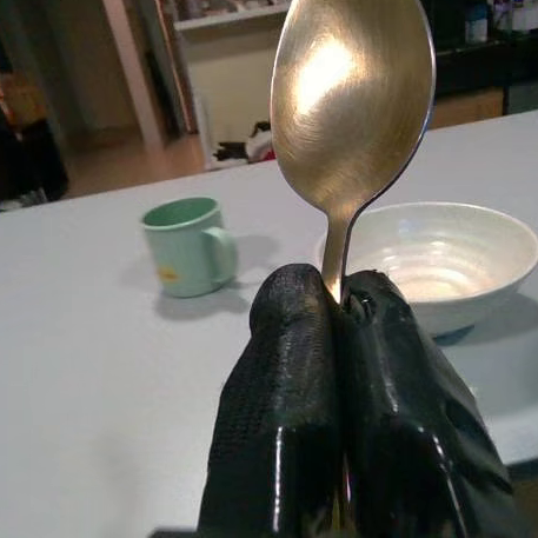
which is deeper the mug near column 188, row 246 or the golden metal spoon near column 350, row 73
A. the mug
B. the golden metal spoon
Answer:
A.
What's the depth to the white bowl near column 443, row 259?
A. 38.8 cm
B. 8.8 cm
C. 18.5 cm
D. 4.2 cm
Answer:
A.
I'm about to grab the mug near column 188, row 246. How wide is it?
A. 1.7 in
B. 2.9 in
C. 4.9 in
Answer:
B.
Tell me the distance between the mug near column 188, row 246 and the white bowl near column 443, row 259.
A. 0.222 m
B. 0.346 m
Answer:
A.
